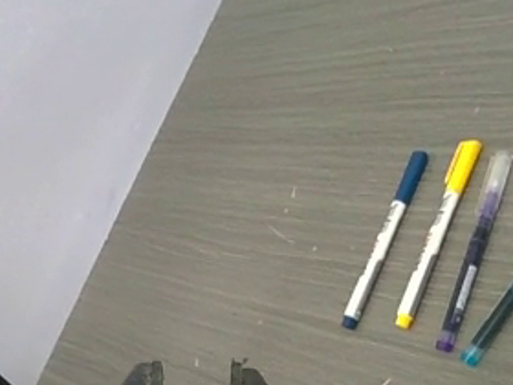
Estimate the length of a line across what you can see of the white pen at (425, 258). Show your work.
Physical size ≈ 13.6 cm
Endpoints: (399, 324), (472, 140)
Apparent size = √((472 − 399)² + (324 − 140)²) = 198 px
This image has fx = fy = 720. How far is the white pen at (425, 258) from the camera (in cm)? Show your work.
Depth = focal length × physical size / apparent size = 720 × 13.6 / 198 = 49.5 cm
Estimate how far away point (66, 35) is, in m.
0.780
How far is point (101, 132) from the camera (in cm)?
82.3
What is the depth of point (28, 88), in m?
0.762
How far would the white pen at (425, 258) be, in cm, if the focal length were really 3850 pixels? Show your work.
Depth = focal length × physical size / apparent size = 3850 × 13.6 / 198 = 264.4 cm
